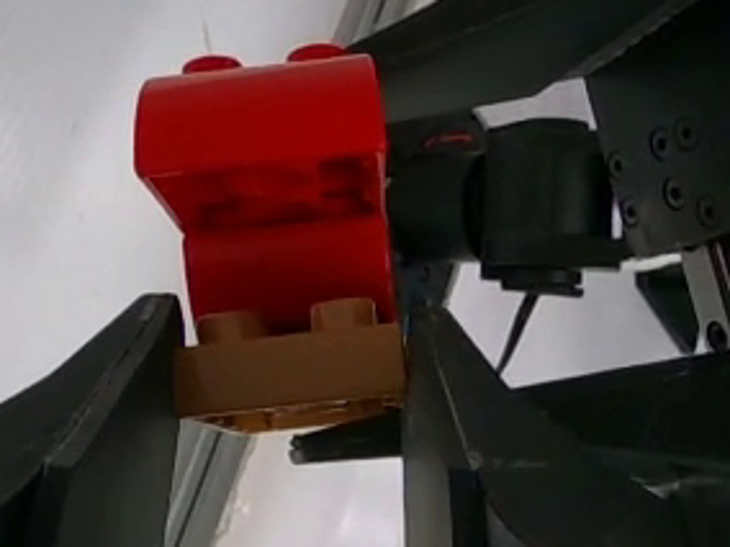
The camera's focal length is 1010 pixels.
camera distance difference the spot at (268,181) vs the spot at (124,368): 1 inch
the spot at (253,106) depth (from camera): 5 inches
the spot at (44,24) depth from viewpoint: 16 inches
depth reading for the spot at (363,496): 23 inches
